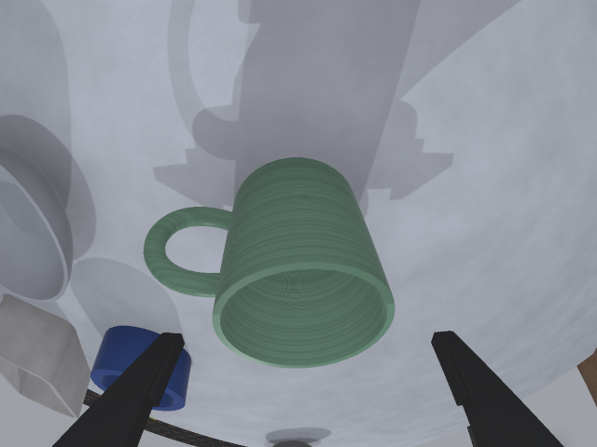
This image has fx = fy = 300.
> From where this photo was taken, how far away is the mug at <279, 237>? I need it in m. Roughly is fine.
0.10
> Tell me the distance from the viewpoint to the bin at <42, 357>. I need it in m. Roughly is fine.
0.19
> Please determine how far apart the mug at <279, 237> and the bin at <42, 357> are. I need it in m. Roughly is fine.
0.28
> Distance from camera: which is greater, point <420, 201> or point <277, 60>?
point <420, 201>
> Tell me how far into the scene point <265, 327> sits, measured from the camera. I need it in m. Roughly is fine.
0.14
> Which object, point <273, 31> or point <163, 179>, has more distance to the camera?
point <163, 179>
